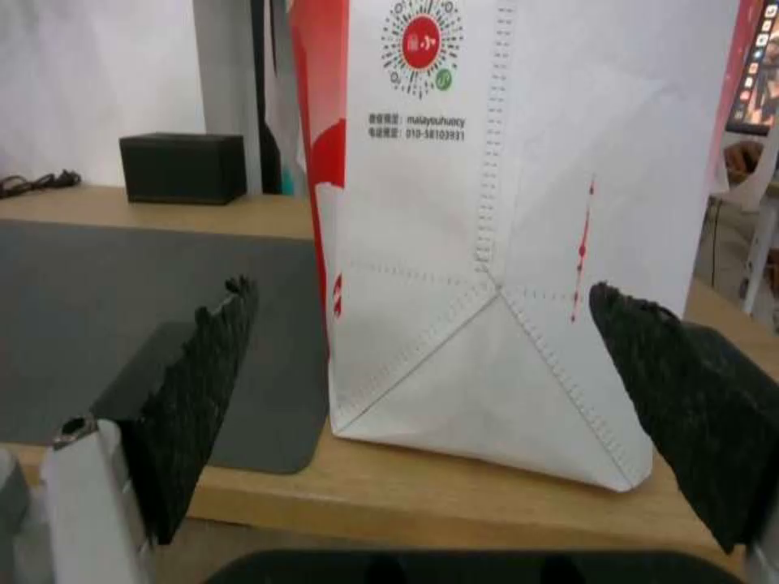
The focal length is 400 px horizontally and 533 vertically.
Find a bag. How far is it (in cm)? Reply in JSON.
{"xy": [486, 243], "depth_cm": 22.0}
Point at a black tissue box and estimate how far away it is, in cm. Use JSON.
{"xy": [182, 165], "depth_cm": 76.3}
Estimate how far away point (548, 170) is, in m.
0.206
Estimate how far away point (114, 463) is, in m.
0.068
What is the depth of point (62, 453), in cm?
6.6
